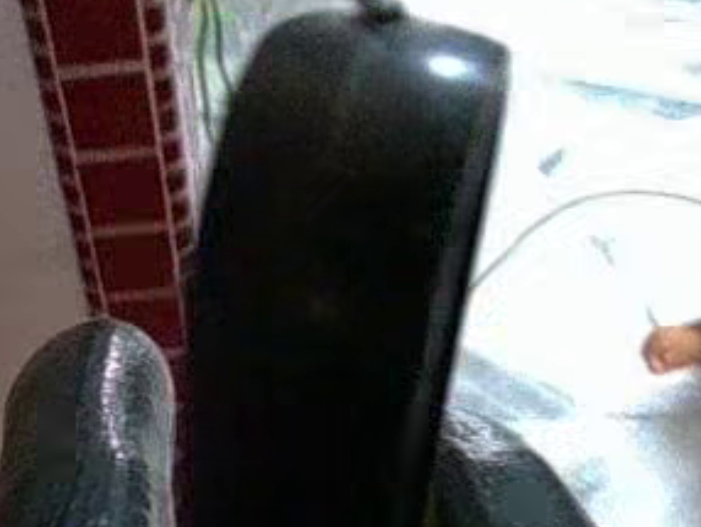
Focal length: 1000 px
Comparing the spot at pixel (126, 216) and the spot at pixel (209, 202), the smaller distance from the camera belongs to the spot at pixel (209, 202).
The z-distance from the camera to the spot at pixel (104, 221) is 0.57 m.
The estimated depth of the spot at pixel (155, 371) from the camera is 0.09 m.
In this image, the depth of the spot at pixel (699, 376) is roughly 1.23 m.
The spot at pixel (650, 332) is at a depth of 1.29 m.
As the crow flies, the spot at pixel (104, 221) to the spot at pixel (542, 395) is 0.75 m.
